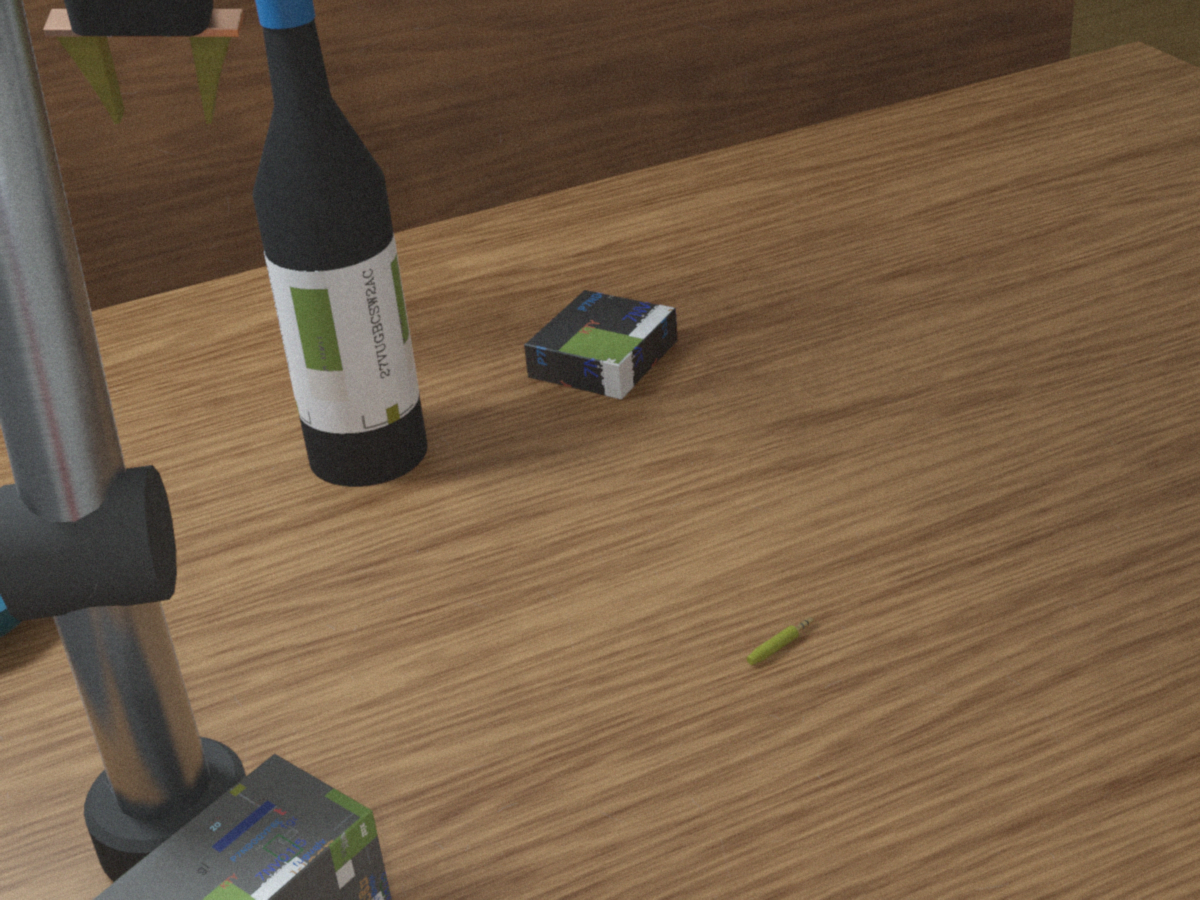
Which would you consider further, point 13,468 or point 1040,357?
point 1040,357

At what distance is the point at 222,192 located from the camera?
1.35m

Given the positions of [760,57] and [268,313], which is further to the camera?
[760,57]

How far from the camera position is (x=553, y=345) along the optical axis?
108.8 cm

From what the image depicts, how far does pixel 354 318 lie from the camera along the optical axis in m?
0.95

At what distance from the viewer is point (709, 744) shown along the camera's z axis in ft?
2.65

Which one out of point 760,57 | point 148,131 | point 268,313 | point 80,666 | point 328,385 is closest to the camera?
point 80,666

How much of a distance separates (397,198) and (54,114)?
292mm

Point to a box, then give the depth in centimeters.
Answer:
(601, 343), 108.5 centimeters

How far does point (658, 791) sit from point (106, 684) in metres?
0.26

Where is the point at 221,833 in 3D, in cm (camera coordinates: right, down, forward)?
(-15.7, 16.0, 68.3)

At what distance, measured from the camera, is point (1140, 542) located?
912 millimetres

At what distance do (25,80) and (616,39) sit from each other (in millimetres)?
879

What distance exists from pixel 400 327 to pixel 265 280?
1.027 feet

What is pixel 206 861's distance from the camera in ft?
2.20

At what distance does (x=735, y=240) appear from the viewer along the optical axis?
1253 millimetres

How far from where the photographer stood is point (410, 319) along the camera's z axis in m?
1.19

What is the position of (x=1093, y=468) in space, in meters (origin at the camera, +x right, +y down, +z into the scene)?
(0.293, 0.011, 0.974)
